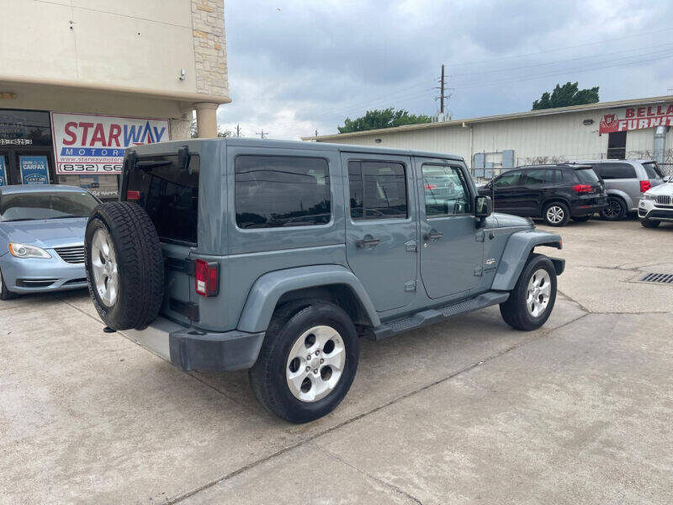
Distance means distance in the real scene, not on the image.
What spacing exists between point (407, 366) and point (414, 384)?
15.1 inches

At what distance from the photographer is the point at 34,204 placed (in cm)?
745

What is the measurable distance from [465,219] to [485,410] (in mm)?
1801

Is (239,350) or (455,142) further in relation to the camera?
(455,142)

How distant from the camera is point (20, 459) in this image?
3.05 meters

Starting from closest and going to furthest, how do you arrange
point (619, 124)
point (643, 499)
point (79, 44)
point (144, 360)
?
point (643, 499) → point (144, 360) → point (79, 44) → point (619, 124)

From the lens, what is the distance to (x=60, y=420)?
3.54 meters

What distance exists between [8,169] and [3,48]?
2.97 meters

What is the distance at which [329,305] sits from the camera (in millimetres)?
3441

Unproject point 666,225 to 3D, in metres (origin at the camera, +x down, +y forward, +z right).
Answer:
(-0.74, 14.17, 9.17)

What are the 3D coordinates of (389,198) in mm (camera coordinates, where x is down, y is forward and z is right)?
(-433, 4070, 426)

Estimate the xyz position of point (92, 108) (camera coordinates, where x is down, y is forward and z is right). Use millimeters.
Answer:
(-3388, 12055, -5773)

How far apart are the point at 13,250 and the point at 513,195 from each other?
41.3 ft

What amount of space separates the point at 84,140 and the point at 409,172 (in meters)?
10.5

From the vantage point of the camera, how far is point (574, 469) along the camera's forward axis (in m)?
2.91

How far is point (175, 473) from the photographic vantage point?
2.89 metres

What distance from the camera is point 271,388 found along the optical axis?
319 centimetres

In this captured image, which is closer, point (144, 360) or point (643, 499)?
point (643, 499)

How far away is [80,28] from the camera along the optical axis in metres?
10.5

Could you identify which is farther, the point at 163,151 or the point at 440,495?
the point at 163,151

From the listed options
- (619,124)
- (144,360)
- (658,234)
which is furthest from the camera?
(619,124)

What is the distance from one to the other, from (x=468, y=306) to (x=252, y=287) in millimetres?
2364

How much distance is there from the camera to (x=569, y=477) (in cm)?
283
